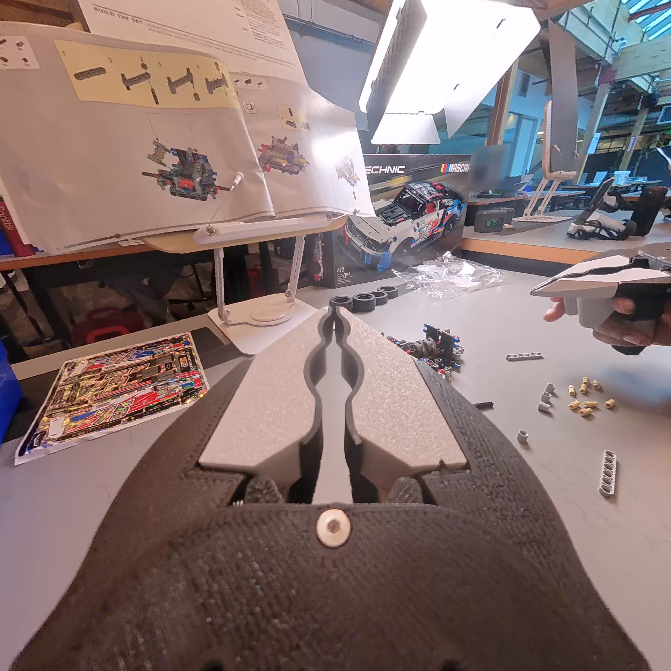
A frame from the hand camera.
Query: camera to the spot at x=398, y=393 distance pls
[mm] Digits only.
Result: 83
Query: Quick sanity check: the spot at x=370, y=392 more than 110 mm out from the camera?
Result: no
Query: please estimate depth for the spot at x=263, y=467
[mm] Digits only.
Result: 64
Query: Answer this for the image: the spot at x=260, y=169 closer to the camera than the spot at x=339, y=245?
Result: yes
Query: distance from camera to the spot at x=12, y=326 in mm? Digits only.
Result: 1926
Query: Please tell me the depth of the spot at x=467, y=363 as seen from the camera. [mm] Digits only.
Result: 356
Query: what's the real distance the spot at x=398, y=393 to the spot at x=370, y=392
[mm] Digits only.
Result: 8
